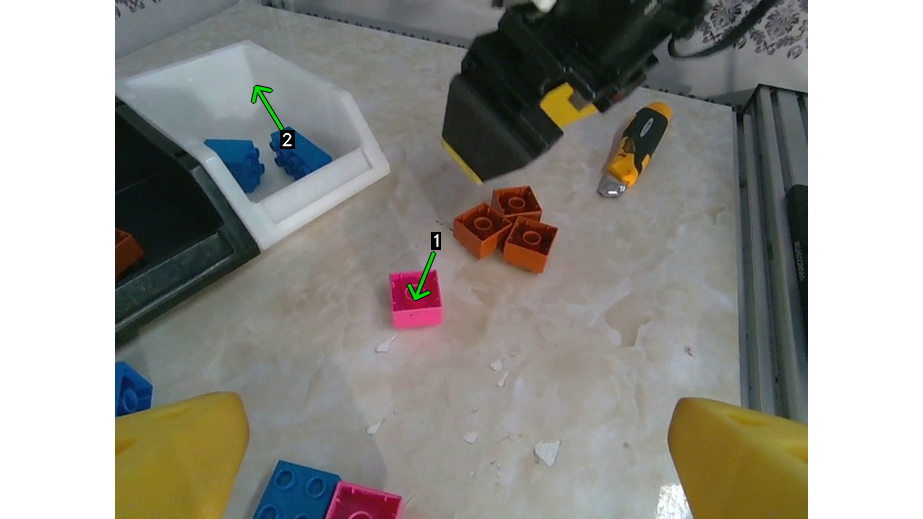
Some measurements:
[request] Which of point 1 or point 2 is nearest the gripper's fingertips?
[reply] Point 1 sits closer.
